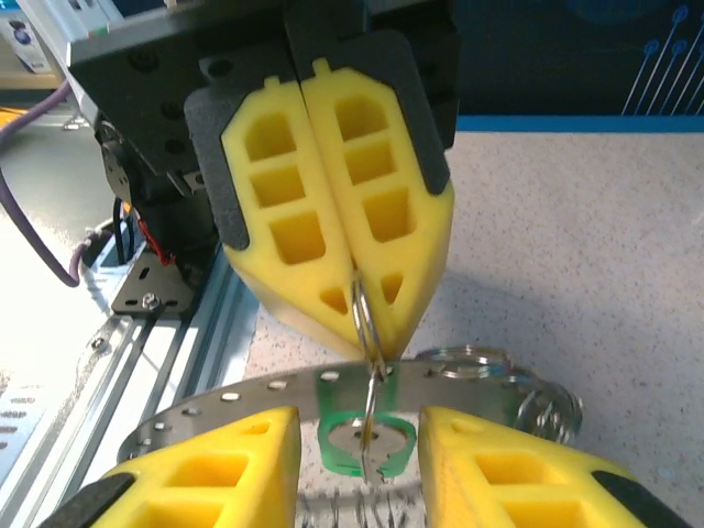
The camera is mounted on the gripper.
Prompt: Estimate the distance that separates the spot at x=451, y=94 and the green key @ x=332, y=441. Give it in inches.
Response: ~4.4 in

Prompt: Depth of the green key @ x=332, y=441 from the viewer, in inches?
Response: Estimated at 3.9 in.

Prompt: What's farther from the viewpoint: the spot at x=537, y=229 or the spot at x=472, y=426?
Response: Farther: the spot at x=537, y=229

